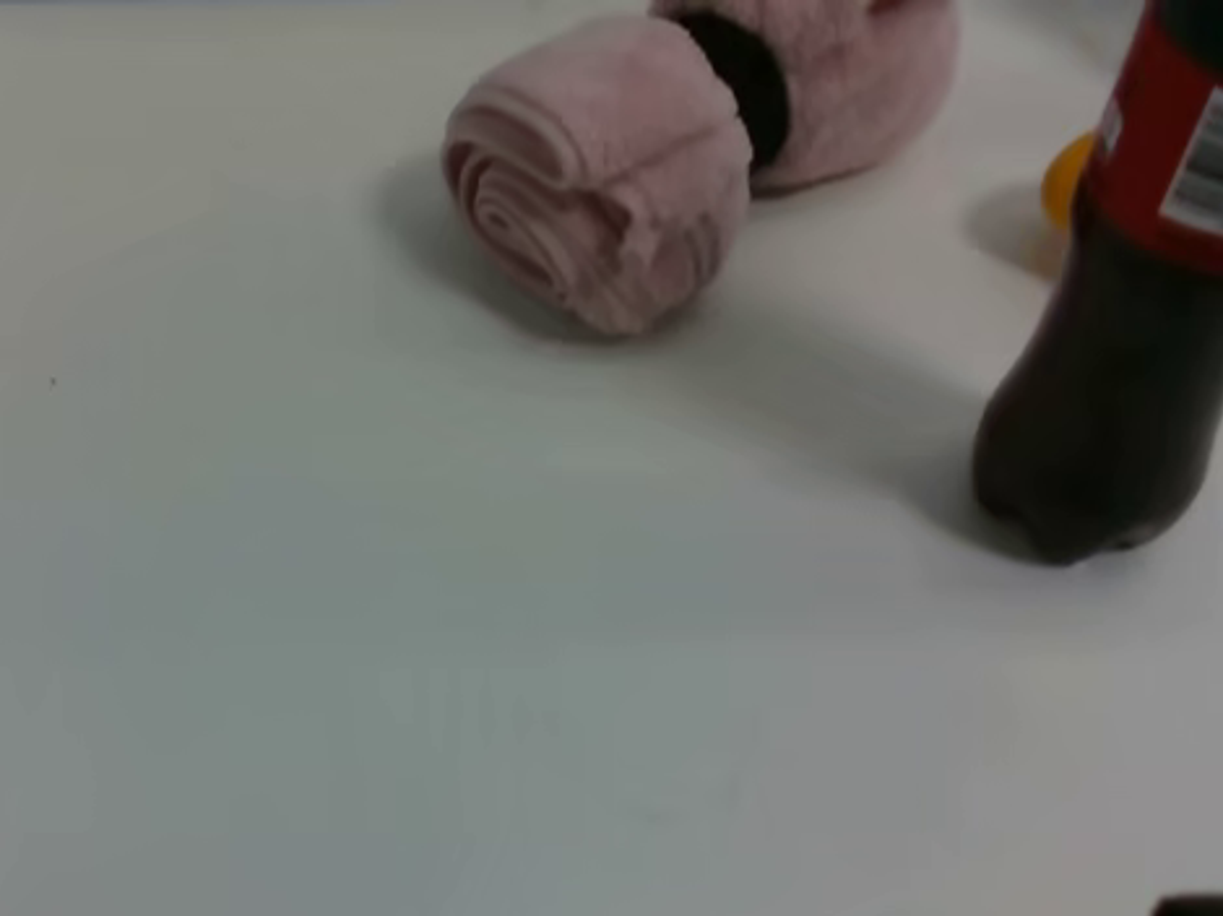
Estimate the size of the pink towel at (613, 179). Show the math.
Actual size ~ 8.8 cm
Edges: (524, 55), (694, 291)
Apparent size = sqrt((694 - 524)**2 + (291 - 55)**2) = 291 px
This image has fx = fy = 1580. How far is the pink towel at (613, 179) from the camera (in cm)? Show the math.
Depth = focal length * actual size / apparent size = 1580 * 8.8 / 291 = 47.8 cm
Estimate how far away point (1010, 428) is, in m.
0.442
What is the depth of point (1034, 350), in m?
0.431
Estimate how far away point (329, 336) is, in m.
0.520
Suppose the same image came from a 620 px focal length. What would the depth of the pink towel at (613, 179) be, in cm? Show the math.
Depth = focal length * actual size / apparent size = 620 * 8.8 / 291 = 18.7 cm
